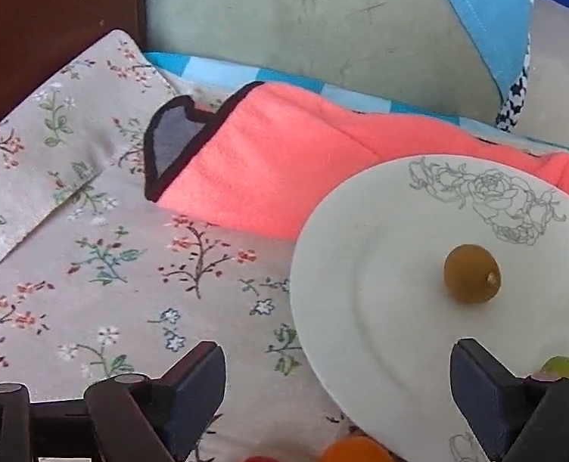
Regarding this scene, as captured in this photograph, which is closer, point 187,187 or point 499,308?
point 499,308

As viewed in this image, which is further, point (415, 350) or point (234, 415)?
point (415, 350)

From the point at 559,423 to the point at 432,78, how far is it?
0.380 metres

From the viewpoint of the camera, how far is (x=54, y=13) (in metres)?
0.346

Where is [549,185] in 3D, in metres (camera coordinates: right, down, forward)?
(0.166, -0.028, 0.327)

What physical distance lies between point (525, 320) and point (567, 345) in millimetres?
26

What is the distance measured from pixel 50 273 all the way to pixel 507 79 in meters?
0.357

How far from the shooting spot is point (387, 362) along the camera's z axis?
25.1 cm

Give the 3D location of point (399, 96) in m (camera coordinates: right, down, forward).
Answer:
(0.092, -0.109, 0.444)

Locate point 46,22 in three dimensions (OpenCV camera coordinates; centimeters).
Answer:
(-16.3, -13.8, 34.0)

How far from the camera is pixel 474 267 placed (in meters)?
0.277

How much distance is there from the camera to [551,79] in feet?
3.962

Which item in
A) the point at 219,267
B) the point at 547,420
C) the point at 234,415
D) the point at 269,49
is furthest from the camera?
the point at 269,49

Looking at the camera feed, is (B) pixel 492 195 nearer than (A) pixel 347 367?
No

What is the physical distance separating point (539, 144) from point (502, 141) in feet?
0.104

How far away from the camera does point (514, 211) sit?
0.320 metres

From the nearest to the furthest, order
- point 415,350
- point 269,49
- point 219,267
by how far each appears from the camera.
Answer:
point 415,350
point 219,267
point 269,49

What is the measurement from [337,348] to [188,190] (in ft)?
0.398

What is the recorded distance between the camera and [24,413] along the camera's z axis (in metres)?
0.086

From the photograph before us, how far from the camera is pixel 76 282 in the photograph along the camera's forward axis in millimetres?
281

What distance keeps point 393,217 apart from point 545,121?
0.923m

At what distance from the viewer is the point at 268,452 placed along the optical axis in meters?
0.224

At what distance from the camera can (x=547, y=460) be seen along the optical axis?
0.070 m
